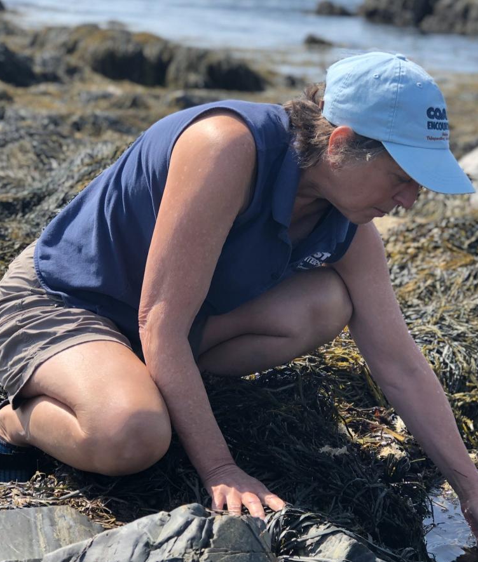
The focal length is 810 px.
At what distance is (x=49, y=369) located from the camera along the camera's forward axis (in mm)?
2326

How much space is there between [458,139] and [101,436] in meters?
8.29

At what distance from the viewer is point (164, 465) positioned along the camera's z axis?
2.46 m

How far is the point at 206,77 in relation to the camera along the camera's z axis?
13152 millimetres

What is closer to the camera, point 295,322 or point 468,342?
point 295,322

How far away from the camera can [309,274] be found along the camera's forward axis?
2697 millimetres

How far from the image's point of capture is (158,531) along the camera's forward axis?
6.03 feet

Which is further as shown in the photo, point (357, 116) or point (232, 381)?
point (232, 381)

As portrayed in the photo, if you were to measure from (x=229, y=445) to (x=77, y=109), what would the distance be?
23.8 ft

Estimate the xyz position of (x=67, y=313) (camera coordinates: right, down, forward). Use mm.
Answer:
(-521, 99, 2474)

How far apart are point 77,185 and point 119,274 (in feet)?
8.07

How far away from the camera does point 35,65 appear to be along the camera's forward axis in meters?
11.9

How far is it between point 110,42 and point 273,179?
11963mm

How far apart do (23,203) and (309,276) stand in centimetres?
266

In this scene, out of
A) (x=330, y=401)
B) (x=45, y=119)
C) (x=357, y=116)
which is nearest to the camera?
(x=357, y=116)

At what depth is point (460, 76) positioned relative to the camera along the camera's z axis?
734 inches

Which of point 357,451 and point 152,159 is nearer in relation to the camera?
point 152,159

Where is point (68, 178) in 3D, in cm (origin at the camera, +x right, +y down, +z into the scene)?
(-103, -62, 496)

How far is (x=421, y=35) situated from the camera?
3437cm

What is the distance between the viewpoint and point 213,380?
2855 mm

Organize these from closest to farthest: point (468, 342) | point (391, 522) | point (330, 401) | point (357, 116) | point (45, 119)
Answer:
point (357, 116) < point (391, 522) < point (330, 401) < point (468, 342) < point (45, 119)

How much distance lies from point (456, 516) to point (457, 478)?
0.31 meters

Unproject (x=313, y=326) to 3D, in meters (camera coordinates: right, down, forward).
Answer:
(0.25, 0.15, 2.70)
